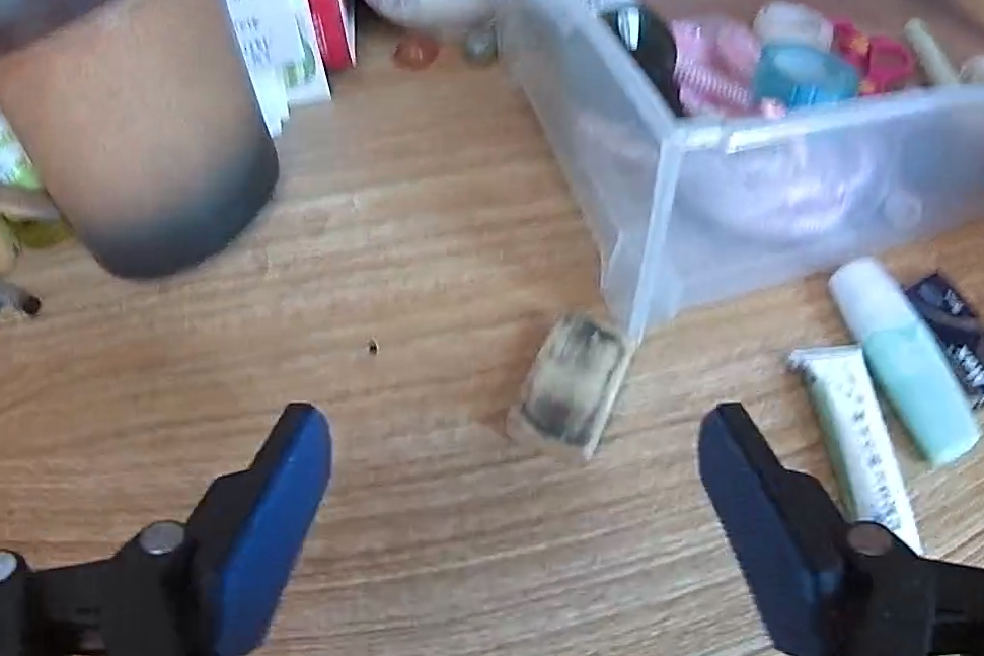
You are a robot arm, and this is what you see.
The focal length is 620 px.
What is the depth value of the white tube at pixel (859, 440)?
Roughly 14.2cm.
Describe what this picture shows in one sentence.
A gripper with two blue-padded jaws is held over a wood-grain surface with a small smudged block, an open bin of assorted items, and a few tubes and other small things around it.
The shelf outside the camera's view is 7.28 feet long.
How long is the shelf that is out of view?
The shelf is 7.28 feet long.
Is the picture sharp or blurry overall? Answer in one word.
Blurry
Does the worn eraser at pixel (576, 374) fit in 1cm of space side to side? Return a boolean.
False
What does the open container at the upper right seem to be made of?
It seems to be made of clear plastic.
